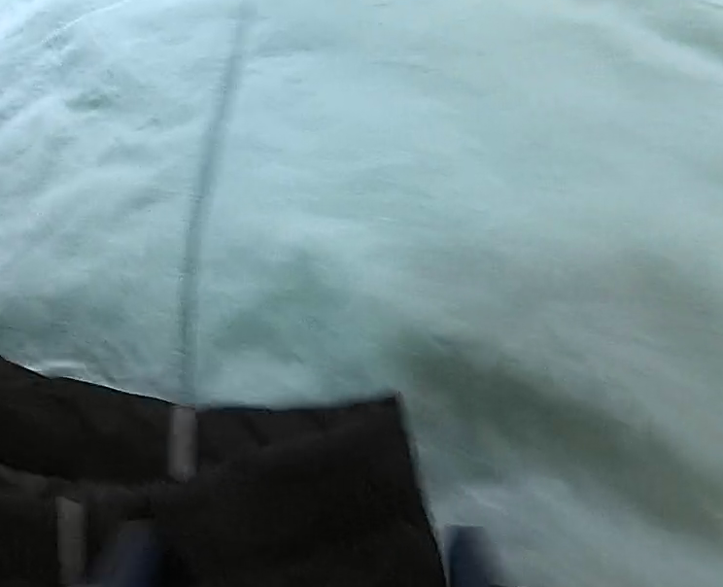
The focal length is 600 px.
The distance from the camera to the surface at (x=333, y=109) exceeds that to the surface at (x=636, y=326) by 5 centimetres.
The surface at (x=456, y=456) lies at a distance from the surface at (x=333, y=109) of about 13 centimetres.
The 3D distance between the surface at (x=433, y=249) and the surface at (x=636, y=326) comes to 7 centimetres.
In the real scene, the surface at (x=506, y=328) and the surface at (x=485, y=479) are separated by 5 centimetres, point to point.
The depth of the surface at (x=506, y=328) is 18 centimetres.
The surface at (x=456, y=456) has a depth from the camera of 17 centimetres.
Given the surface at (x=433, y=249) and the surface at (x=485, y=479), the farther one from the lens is the surface at (x=433, y=249).
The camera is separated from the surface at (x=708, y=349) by 16 centimetres.
